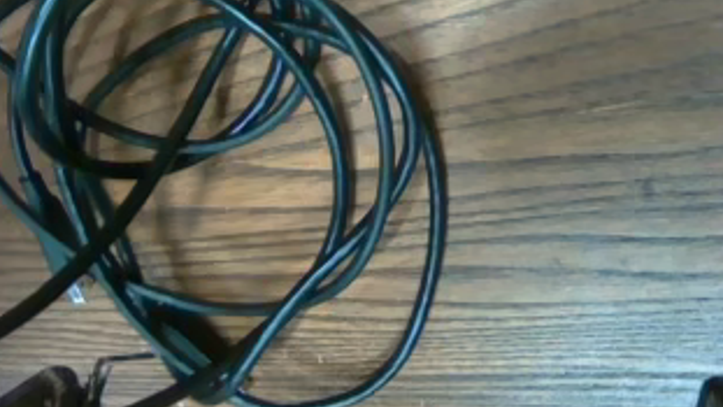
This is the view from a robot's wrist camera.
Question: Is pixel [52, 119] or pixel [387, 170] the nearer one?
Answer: Going with pixel [387, 170].

